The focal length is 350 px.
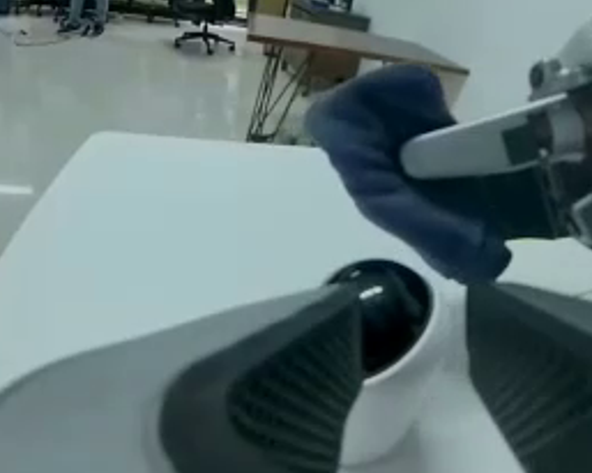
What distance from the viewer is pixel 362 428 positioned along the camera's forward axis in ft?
0.480

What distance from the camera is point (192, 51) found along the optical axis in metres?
3.169

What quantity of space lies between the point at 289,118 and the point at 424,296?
7.526 ft

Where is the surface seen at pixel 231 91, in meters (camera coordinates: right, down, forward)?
(-0.542, -1.081, 2.597)

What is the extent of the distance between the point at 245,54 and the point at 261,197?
3.470 meters

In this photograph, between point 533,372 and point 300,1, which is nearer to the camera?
point 533,372

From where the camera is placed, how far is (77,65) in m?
2.568

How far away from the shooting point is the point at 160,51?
10.053ft

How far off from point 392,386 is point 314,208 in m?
0.259

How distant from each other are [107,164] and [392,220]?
33.0 centimetres

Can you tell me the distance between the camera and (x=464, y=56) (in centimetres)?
132.0

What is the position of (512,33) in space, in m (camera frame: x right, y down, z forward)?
(0.829, -0.763, 1.012)

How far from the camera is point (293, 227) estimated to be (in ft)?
1.143

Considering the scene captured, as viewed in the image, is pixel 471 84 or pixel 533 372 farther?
pixel 471 84

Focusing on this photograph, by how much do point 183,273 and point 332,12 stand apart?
8.710 ft

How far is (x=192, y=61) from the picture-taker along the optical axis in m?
2.985

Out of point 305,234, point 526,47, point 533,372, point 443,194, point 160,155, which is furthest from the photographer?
point 526,47

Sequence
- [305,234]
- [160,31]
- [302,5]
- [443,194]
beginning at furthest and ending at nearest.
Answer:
[160,31] > [302,5] > [305,234] > [443,194]

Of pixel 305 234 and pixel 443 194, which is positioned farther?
pixel 305 234

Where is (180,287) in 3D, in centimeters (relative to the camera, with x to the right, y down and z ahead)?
(-8.6, 3.9, 27.8)

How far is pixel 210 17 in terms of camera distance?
3.204 metres

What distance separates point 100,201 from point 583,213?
386 millimetres

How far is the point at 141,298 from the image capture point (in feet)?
0.866
